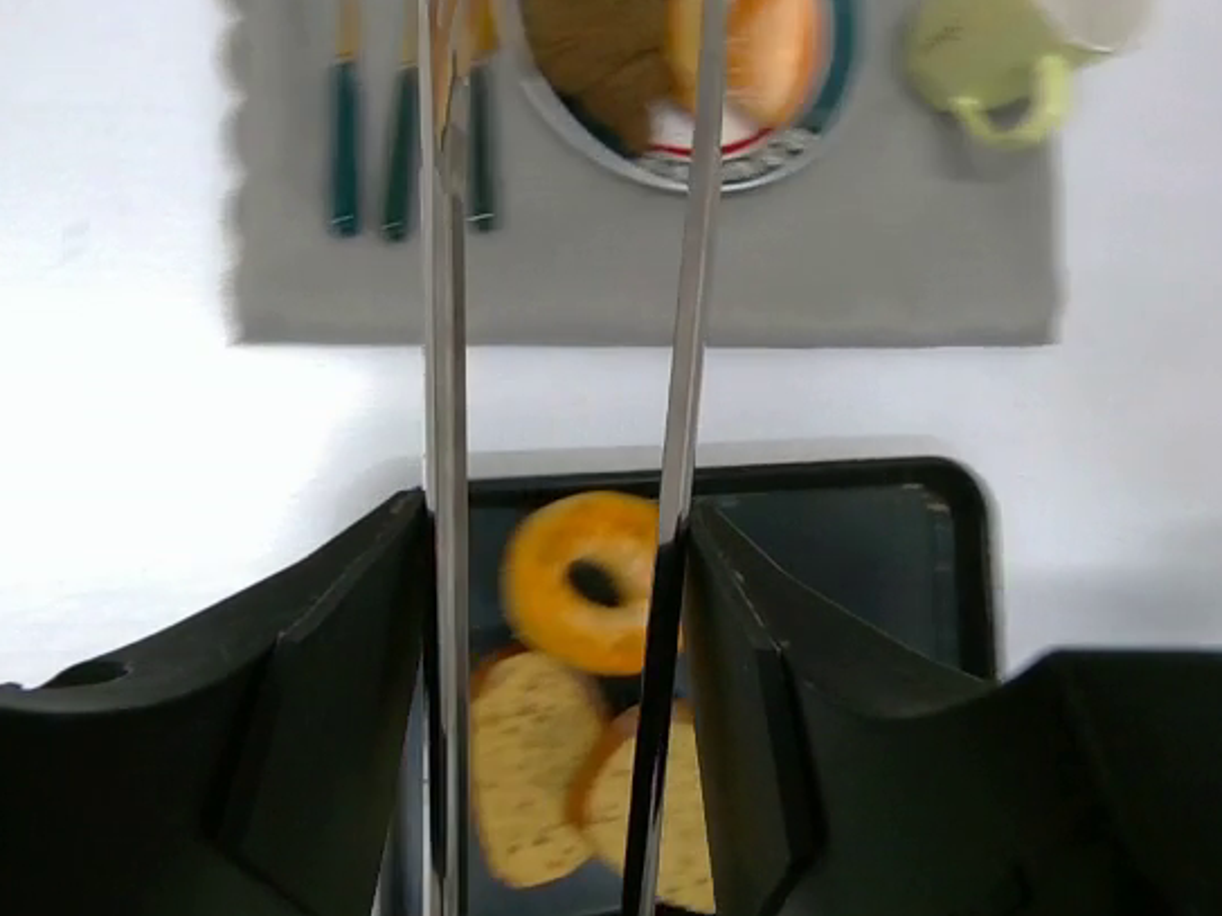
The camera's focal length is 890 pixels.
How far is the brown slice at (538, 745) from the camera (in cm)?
42.0
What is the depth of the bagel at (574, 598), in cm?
41.3
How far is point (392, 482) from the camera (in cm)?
42.5
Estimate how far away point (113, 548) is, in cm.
39.0
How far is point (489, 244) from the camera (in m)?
0.434
